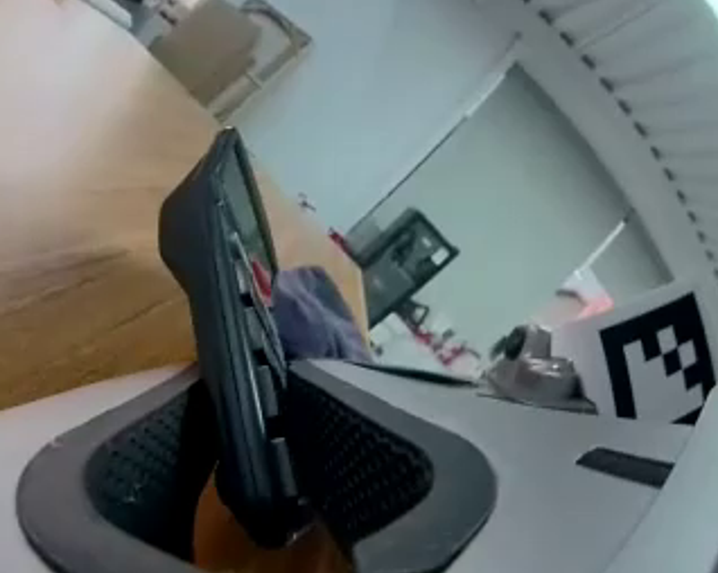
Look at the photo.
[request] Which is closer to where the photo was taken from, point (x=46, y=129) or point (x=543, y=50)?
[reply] point (x=46, y=129)
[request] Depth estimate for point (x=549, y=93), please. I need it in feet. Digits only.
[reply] 8.8
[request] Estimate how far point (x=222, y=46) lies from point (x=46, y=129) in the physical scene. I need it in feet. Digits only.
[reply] 9.0
